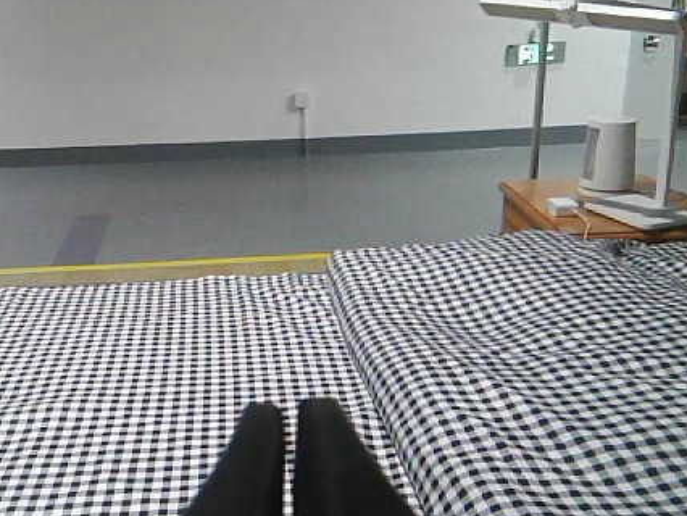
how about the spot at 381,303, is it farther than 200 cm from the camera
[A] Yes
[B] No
B
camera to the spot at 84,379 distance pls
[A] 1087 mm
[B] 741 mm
A
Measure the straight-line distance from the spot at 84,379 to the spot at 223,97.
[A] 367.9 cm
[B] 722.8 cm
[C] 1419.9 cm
A
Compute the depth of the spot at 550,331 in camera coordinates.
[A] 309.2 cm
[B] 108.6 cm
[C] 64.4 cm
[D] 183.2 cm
B
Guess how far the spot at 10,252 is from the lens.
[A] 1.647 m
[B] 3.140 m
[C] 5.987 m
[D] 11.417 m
B
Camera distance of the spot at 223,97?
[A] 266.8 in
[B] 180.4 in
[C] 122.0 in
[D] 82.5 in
B
